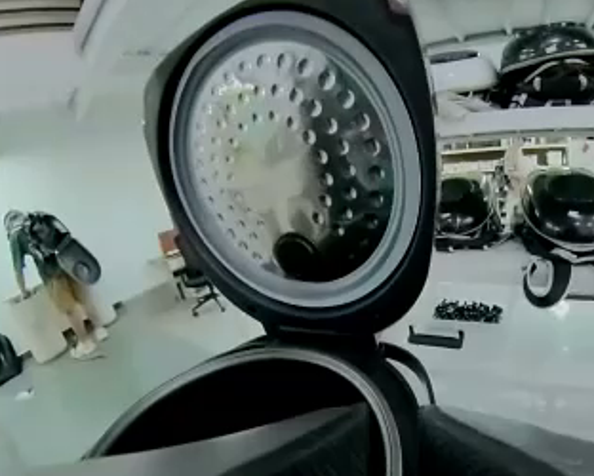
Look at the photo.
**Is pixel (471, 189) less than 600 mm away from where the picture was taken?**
No

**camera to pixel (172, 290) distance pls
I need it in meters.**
4.401 m

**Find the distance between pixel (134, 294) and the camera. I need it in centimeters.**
405.8 cm

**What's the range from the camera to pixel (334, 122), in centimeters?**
18.9 cm

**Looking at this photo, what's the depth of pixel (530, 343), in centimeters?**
80.8 cm

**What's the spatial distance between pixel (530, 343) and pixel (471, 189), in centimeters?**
65.3 cm

